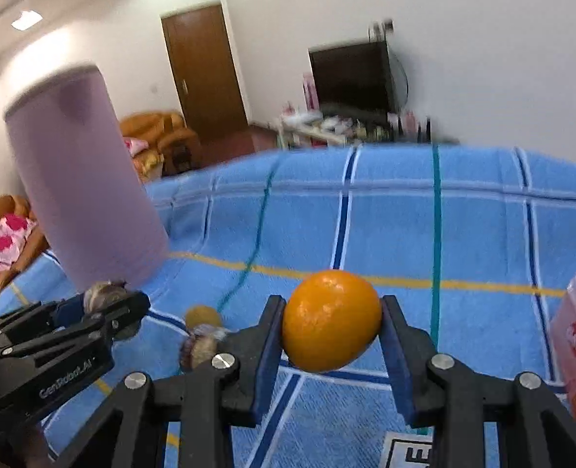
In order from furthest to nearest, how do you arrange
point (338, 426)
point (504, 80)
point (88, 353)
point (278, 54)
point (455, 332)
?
point (278, 54), point (504, 80), point (455, 332), point (338, 426), point (88, 353)

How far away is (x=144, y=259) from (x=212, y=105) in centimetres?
421.8

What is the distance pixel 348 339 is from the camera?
9.6cm

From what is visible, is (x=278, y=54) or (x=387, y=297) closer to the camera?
(x=387, y=297)

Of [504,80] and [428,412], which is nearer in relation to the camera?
[428,412]

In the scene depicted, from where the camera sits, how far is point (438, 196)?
0.215m

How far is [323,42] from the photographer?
191.2 centimetres

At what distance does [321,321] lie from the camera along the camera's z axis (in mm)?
97

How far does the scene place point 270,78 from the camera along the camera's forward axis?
118.59 inches

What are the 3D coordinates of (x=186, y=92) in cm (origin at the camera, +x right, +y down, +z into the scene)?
(-148.6, -195.0, 372.1)

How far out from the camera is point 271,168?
301 millimetres

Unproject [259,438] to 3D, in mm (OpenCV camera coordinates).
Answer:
(-19, 110, 135)

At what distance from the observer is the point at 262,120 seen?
151.81 inches

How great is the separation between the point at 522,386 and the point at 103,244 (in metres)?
0.315

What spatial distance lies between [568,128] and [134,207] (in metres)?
1.324

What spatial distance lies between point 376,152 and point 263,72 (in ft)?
11.257

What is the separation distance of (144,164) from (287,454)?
2384 mm

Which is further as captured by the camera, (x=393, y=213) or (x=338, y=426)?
(x=393, y=213)

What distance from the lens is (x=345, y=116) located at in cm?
184.8

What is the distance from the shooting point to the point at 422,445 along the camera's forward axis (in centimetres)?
10.9

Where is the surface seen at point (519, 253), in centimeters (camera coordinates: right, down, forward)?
(17.1, 1.6, 17.5)

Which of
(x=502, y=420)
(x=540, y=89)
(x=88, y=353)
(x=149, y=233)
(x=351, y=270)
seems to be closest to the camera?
(x=502, y=420)

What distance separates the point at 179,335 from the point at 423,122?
1.477 meters
